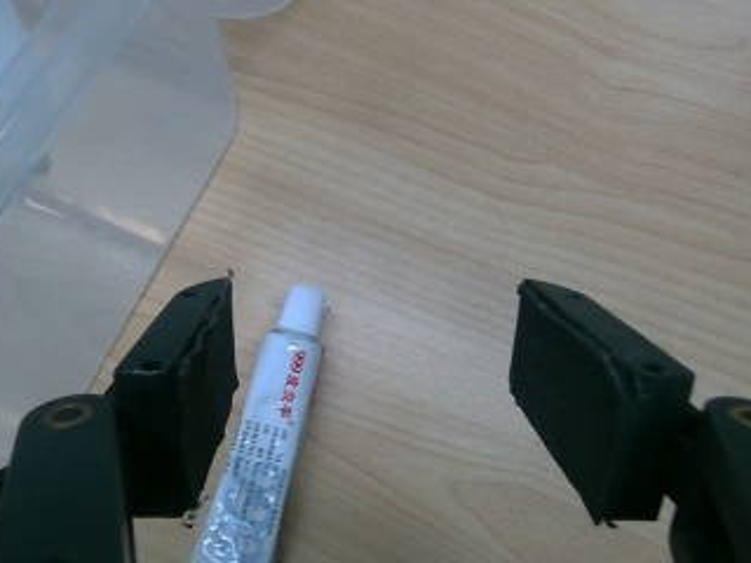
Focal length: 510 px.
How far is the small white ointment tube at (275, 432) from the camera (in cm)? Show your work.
True span ≈ 1.9 cm
Opposite edges: (241, 421), (299, 440)
Apparent span = √((299 - 241)² + (440 - 421)²) = 61 px
Depth = focal length · true span / apparent span = 510 · 1.9 / 61 = 15.9 cm
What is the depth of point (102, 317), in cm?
19.0
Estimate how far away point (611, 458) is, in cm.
7.1
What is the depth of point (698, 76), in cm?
21.8
